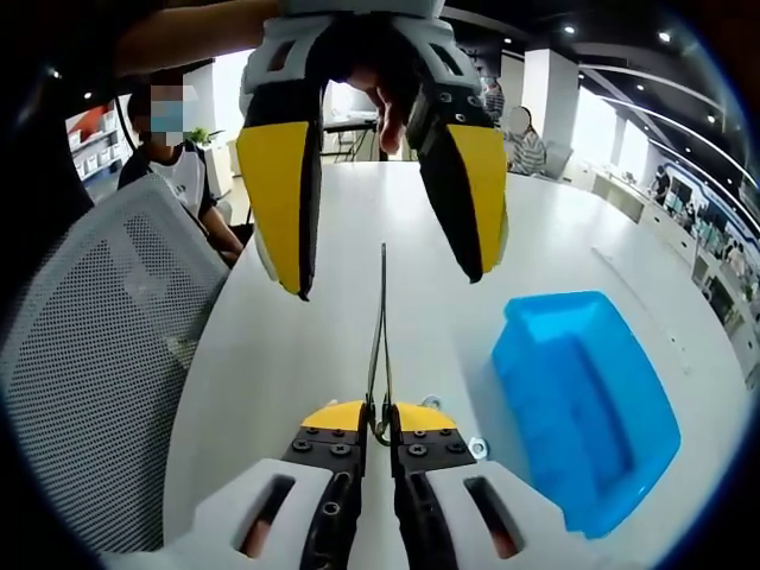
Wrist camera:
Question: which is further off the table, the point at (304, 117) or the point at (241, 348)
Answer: the point at (304, 117)

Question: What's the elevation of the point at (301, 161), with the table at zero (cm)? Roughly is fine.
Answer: about 14 cm

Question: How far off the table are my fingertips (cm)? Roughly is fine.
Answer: about 3 cm

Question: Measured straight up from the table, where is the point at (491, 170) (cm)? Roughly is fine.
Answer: about 14 cm

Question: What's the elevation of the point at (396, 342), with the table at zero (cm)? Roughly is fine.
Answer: about 0 cm

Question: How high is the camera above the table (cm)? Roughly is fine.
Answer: about 16 cm

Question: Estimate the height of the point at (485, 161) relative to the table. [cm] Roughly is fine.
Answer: about 14 cm

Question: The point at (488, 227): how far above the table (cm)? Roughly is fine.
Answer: about 13 cm

